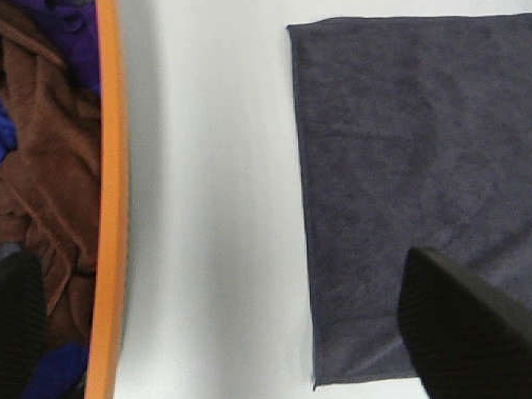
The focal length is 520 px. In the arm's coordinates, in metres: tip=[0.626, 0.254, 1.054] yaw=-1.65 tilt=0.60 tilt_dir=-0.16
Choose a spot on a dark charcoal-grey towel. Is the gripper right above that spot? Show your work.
Dark charcoal-grey towel: at (429, 116)
Going straight down, the gripper lands at: (192, 280)
Offset right in the image ~ 0.220 m
Offset up in the image ~ 0.152 m
Image right, in the arm's axes = (cos(yaw), sin(yaw)) = (cos(-1.65), sin(-1.65)) = (-0.079, -0.997)
Image up, in the arm's axes = (-sin(yaw), cos(yaw)) = (0.997, -0.079)
Move = offset right * image right + offset up * image up = 0.220 * (-0.079, -0.997) + 0.152 * (0.997, -0.079) = (0.134, -0.231) m
New position = tip + move = (0.626, 0.254) + (0.134, -0.231) = (0.760, 0.023) m
Length of the move = sqrt(0.134**2 + (-0.231)**2) = 0.267 m
Lined up (within 0.02 m)? 0.267 >= 0.02, so no
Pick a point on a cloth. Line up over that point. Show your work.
Cloth: at (40, 199)
Going straight down, the gripper lands at: (192, 280)
Offset right in the image ~ -0.110 m
Offset up in the image ~ 0.054 m
Image right, in the arm's axes = (cos(yaw), sin(yaw)) = (cos(-1.65), sin(-1.65)) = (-0.079, -0.997)
Image up, in the arm's axes = (-sin(yaw), cos(yaw)) = (0.997, -0.079)
Move = offset right * image right + offset up * image up = -0.110 * (-0.079, -0.997) + 0.054 * (0.997, -0.079) = (0.063, 0.105) m
New position = tip + move = (0.626, 0.254) + (0.063, 0.105) = (0.689, 0.359) m
Length of the move = sqrt(0.063**2 + 0.105**2) = 0.122 m
Lined up before moving (within 0.02 m)? 0.122 >= 0.02, so no
